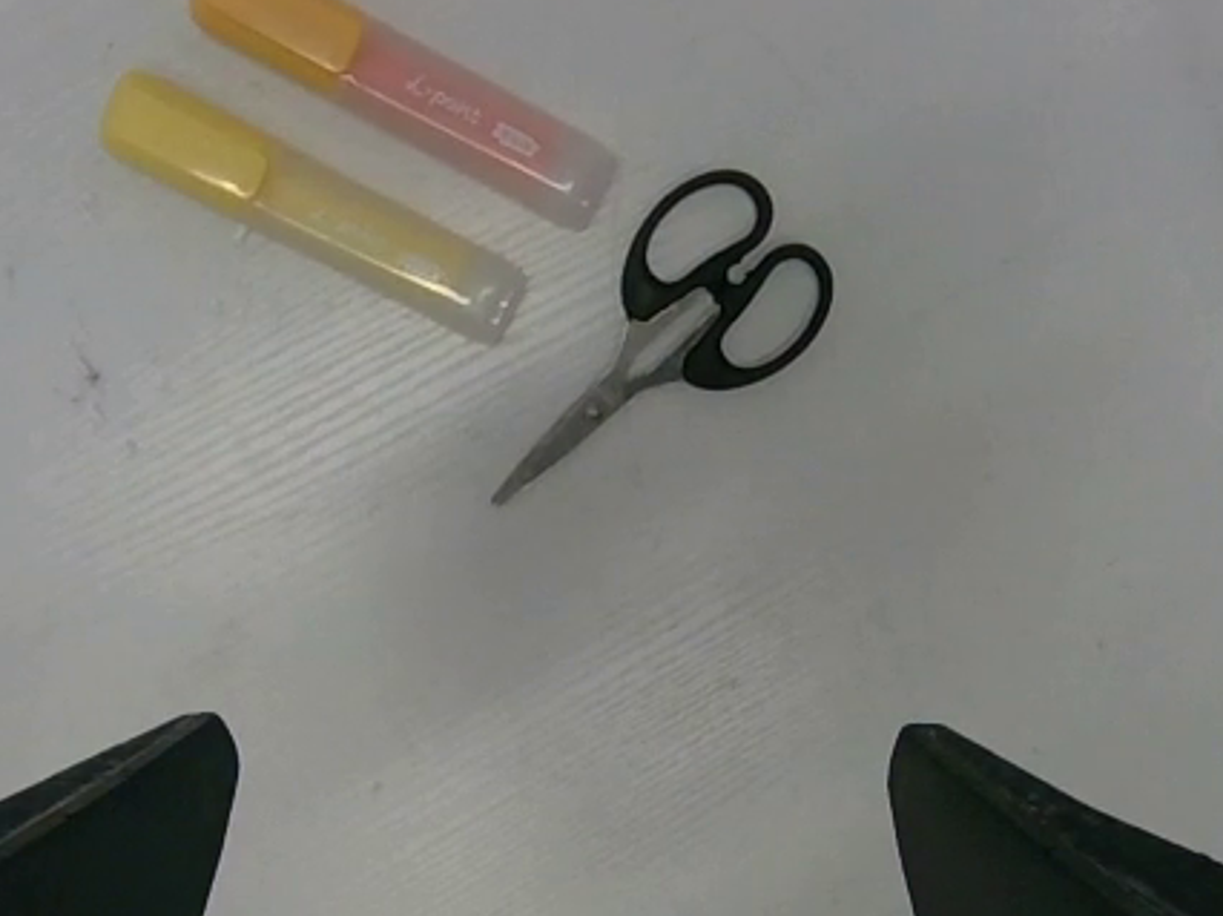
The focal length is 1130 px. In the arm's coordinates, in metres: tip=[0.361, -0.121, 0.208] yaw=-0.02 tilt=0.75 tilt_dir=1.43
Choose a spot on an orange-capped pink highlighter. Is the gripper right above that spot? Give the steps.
Orange-capped pink highlighter: at (254, 1)
Going straight down, the gripper lands at: (517, 583)
Error right in the picture ≈ -0.068 m
Error up in the picture ≈ 0.154 m
Picture right, in the arm's axes = (cos(yaw), sin(yaw)) = (cos(-0.02), sin(-0.02)) = (1.000, -0.020)
Picture up, in the arm's axes = (-sin(yaw), cos(yaw)) = (0.020, 1.000)
Move = error right × picture right + error up × picture up = -0.068 × (1.000, -0.020) + 0.154 × (0.020, 1.000) = (-0.065, 0.155) m
Goal = tip + move = (0.361, -0.121) + (-0.065, 0.155) = (0.296, 0.034) m
Length of the move = √((-0.065)² + 0.155²) = 0.168 m
Lined up (within 0.02 m)? 0.168 ≥ 0.02, so no
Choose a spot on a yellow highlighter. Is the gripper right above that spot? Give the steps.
Yellow highlighter: at (165, 130)
Going straight down, the gripper lands at: (517, 583)
Error right in the picture ≈ -0.092 m
Error up in the picture ≈ 0.121 m
Picture right, in the arm's axes = (cos(yaw), sin(yaw)) = (cos(-0.02), sin(-0.02)) = (1.000, -0.020)
Picture up, in the arm's axes = (-sin(yaw), cos(yaw)) = (0.020, 1.000)
Move = error right × picture right + error up × picture up = -0.092 × (1.000, -0.020) + 0.121 × (0.020, 1.000) = (-0.090, 0.123) m
Goal = tip + move = (0.361, -0.121) + (-0.090, 0.123) = (0.271, 0.002) m
Length of the move = √((-0.090)² + 0.123²) = 0.152 m
Lined up (within 0.02 m)? 0.152 ≥ 0.02, so no
